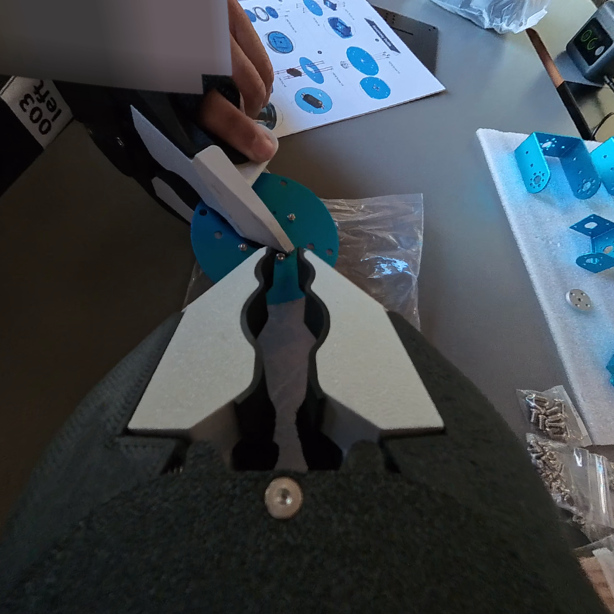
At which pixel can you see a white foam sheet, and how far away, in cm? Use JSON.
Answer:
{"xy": [544, 274], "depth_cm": 28.6}

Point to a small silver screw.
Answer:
(281, 256)

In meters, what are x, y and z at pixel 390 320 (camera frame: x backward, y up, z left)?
(-0.094, -0.003, -0.024)

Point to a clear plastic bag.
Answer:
[380,235]

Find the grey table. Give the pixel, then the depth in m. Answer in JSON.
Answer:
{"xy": [440, 163], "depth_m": 0.315}

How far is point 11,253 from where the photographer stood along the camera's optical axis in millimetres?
200

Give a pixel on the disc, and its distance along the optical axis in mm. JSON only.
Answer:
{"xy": [304, 210], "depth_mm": 164}

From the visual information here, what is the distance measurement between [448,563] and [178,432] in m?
0.050

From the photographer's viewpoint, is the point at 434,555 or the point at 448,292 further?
the point at 448,292

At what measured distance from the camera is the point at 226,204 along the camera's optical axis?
0.146 meters

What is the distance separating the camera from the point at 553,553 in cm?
5.2

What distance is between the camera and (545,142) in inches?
12.98

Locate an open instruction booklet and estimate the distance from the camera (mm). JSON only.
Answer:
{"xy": [340, 47], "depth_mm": 346}

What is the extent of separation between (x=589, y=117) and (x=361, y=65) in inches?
11.88

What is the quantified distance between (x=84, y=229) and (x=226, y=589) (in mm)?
251

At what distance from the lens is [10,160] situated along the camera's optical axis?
149 millimetres

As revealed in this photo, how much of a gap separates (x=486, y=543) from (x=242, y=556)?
0.035m

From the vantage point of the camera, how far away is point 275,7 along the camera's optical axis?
0.345 m

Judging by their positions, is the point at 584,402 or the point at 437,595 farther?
the point at 584,402

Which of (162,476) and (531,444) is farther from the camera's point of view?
(531,444)

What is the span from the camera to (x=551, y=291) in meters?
0.281

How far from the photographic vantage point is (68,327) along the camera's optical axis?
0.636 ft

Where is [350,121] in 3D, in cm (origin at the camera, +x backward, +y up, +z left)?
(-31.0, 19.4, -4.4)
